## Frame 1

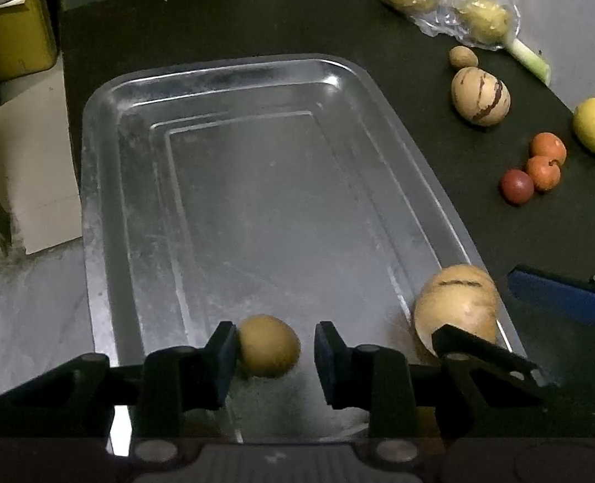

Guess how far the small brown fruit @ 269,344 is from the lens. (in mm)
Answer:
169 millimeters
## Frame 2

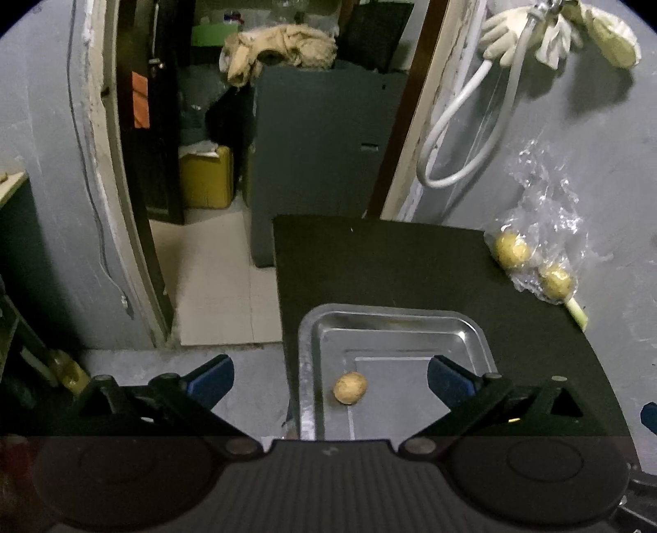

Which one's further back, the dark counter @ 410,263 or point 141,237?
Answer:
point 141,237
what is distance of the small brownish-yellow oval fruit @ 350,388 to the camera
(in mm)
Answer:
236 millimeters
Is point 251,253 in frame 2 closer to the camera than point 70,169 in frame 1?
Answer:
no
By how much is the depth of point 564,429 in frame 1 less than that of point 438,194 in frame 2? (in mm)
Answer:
684 millimeters
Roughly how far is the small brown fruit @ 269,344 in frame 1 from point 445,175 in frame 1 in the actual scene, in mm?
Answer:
180 millimeters
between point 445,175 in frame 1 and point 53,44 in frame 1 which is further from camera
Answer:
point 53,44 in frame 1
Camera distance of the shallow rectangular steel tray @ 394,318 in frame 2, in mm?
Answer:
310 millimeters
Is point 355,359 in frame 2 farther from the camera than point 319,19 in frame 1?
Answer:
no
